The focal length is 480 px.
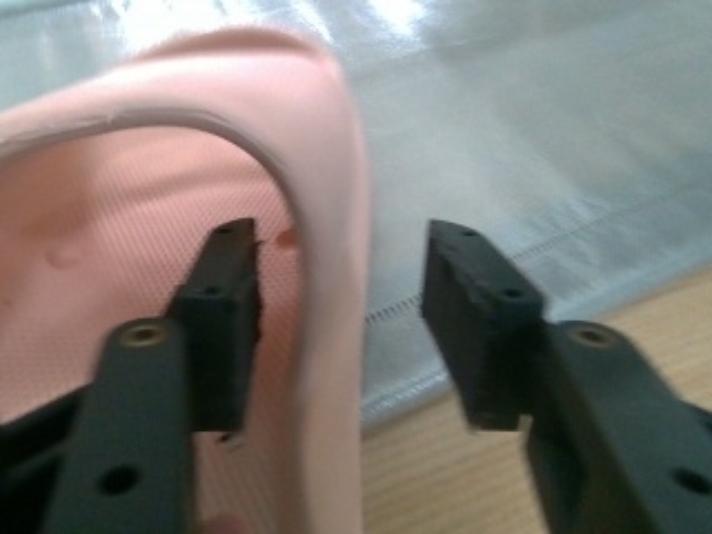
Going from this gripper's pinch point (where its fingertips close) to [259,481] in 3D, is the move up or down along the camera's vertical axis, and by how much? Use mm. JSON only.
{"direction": "down", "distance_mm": 49}

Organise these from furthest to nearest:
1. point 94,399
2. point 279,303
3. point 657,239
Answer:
point 657,239 > point 279,303 > point 94,399

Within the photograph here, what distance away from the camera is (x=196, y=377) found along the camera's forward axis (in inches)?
3.00

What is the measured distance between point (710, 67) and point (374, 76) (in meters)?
0.157

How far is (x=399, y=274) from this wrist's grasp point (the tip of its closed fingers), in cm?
5.4

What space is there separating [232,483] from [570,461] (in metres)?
0.064

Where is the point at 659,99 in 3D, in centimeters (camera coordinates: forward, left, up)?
(22.2, -13.1, 7.3)

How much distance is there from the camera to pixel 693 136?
8.22 inches

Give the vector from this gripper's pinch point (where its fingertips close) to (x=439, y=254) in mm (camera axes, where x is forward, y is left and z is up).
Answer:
(-9, -22, -2)

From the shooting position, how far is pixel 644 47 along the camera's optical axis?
243 mm

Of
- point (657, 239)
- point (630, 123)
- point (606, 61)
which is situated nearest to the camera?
point (657, 239)

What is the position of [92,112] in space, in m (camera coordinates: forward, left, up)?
(0.074, 0.043, 0.025)

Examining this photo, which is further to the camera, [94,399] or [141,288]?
[141,288]

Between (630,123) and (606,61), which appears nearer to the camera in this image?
(630,123)

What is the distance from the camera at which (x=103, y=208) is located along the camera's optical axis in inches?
5.19

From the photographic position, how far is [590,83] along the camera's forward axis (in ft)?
0.735

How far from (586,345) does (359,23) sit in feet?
0.690

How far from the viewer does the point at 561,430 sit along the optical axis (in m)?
0.069

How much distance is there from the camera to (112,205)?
0.134 meters

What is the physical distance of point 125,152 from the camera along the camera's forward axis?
0.465 ft

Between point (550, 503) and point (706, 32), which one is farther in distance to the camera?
point (706, 32)

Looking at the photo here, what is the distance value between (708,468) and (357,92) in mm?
184

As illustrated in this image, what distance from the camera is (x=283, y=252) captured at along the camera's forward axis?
138mm

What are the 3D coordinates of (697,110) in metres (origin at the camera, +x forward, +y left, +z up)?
(0.219, -0.145, 0.067)

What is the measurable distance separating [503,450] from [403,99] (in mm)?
143

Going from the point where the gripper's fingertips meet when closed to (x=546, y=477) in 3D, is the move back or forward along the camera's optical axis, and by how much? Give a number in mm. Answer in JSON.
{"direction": "back", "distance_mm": 35}

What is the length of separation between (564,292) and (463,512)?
7.5 centimetres
